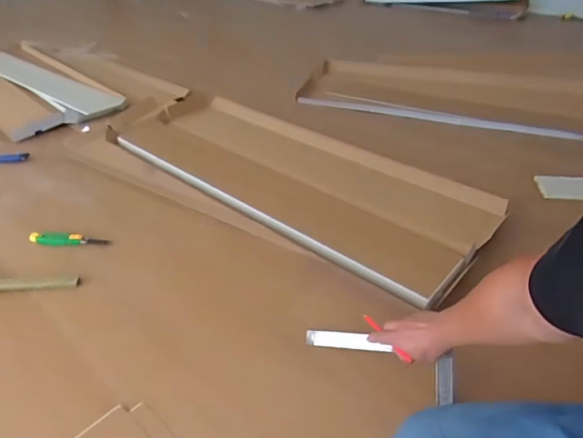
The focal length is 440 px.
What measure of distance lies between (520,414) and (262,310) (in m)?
0.55

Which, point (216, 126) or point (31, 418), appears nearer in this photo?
point (31, 418)

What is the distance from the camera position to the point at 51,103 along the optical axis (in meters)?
2.06

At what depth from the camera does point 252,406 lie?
0.81 metres

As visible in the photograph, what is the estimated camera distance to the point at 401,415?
2.590ft

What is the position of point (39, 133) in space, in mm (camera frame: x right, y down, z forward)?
(-996, -339, 1748)

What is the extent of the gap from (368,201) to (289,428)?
736 mm

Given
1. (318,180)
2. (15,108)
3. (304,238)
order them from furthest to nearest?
(15,108), (318,180), (304,238)

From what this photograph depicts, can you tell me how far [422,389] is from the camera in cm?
81.6

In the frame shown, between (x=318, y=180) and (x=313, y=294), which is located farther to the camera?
(x=318, y=180)

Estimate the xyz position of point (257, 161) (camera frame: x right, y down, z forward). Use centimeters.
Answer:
(-11.5, -19.4, 149.7)

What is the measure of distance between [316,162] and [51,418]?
1.03m

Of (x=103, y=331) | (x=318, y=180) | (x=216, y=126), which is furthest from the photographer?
(x=216, y=126)

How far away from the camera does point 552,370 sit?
2.881 ft

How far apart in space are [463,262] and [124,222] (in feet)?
2.98

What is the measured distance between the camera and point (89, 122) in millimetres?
1801

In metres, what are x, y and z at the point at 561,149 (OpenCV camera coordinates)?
(0.966, -0.249, 1.579)

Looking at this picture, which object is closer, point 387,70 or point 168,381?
point 168,381

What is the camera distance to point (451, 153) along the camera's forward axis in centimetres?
149.4

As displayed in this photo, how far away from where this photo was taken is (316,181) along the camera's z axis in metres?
1.38

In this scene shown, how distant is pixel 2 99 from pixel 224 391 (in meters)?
1.94

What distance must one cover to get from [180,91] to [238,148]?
2.607 ft

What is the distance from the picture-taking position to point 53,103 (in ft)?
6.74
